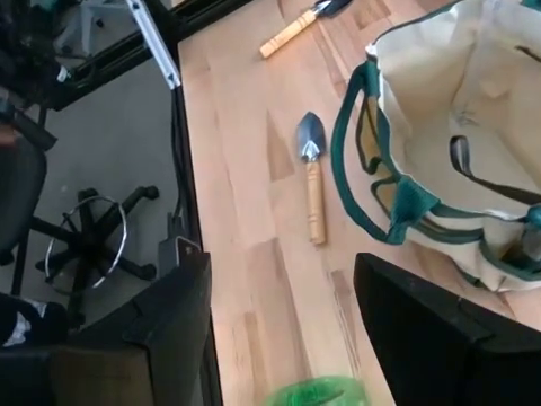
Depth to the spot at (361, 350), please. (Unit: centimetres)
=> 33.3 centimetres.
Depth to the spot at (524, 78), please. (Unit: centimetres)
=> 28.5 centimetres.
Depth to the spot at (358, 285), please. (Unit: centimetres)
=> 10.1 centimetres.
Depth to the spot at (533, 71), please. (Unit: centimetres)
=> 27.2 centimetres.
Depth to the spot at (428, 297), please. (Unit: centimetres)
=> 7.6 centimetres.
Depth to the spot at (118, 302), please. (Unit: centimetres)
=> 150.8 centimetres.
